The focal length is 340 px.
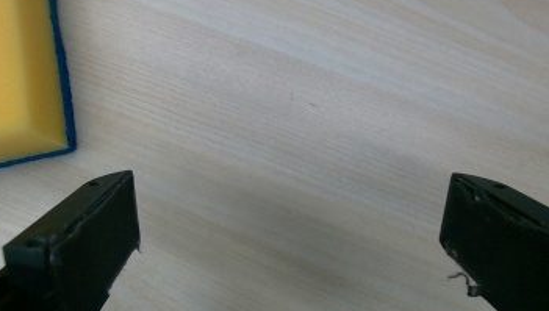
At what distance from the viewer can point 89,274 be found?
67 mm

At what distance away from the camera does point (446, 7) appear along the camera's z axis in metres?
0.167

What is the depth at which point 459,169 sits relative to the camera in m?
0.150

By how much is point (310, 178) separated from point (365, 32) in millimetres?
75

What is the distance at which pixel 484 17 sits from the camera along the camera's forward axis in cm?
16.6

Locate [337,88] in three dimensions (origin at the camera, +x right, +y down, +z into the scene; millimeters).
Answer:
(28, -30, 156)

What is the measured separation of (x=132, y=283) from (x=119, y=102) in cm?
7.9

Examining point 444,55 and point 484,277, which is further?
point 444,55

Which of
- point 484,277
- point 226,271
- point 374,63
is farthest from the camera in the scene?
point 374,63

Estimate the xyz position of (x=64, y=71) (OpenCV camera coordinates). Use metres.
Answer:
(-0.096, -0.039, 0.151)

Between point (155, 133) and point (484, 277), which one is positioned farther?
point (155, 133)

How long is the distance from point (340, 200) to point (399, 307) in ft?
0.158

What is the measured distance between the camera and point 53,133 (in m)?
0.133

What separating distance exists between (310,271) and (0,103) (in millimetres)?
133

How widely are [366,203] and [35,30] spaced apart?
15.5cm

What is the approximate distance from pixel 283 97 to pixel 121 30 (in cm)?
8.4

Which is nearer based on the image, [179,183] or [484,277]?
[484,277]

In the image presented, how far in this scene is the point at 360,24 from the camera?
16.3cm

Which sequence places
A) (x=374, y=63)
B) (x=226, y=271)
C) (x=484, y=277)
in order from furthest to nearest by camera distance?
(x=374, y=63), (x=226, y=271), (x=484, y=277)

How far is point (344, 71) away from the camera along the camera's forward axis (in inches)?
6.23

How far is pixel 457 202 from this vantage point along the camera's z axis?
8.6 centimetres

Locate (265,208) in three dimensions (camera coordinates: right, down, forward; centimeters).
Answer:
(-0.4, 2.2, 14.3)

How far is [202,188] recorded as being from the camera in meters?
0.144
